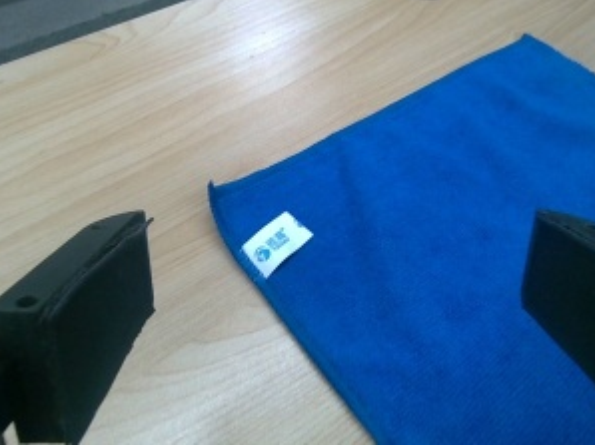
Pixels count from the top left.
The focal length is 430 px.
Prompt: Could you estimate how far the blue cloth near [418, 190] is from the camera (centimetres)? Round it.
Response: ~25 cm

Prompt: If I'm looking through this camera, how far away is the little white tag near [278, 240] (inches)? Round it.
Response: ~9 in

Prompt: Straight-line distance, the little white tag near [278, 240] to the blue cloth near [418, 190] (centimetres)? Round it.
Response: ~9 cm

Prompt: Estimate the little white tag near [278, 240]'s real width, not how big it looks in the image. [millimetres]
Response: ~19 mm

